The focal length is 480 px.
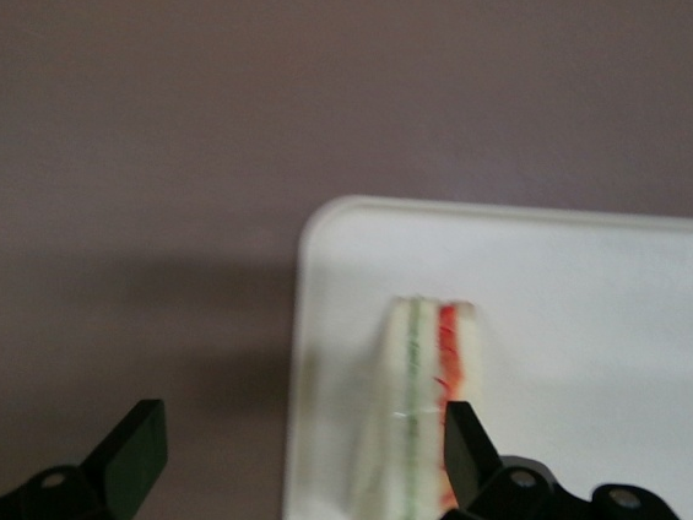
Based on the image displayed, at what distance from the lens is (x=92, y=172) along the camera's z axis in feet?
0.977

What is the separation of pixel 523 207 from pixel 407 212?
71 mm

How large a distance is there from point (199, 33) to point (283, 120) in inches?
2.98

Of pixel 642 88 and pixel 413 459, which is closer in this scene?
pixel 413 459

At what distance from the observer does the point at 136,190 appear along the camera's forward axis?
11.72 inches

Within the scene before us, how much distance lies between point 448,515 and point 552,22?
0.967ft

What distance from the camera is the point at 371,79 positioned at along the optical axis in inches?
11.42

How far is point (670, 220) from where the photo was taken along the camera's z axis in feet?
0.945

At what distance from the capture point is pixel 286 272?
0.975ft

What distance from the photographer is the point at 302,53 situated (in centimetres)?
29.1

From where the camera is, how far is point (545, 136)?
288 millimetres

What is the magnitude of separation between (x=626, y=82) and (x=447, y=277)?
160mm

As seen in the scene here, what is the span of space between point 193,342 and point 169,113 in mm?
145

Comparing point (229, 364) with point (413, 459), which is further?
point (229, 364)

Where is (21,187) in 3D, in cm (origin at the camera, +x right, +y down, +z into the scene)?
(-20.7, -4.7, 30.0)

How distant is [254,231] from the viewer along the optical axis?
29.7cm

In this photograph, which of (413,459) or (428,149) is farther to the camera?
(428,149)

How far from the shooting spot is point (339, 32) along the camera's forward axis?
0.289 metres

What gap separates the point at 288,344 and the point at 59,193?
0.572 ft

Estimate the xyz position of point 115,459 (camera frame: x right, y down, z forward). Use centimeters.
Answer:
(-5.6, 4.9, 11.6)

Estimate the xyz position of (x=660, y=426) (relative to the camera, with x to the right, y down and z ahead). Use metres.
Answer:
(0.194, 0.102, 0.294)
